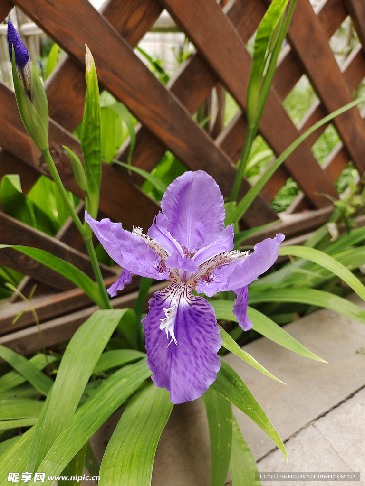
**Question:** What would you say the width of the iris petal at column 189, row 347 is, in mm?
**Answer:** 33 millimetres wide.

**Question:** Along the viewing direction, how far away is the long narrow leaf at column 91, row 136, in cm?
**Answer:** 21.7 centimetres.

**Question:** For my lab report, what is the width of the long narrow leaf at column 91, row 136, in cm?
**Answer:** I'd say 1.0 centimetres.

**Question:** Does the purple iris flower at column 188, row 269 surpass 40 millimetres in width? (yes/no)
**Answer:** Yes.

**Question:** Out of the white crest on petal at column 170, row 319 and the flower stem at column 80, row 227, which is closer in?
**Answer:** That would be the white crest on petal.

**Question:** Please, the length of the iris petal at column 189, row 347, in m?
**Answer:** About 0.050 metres, I think.

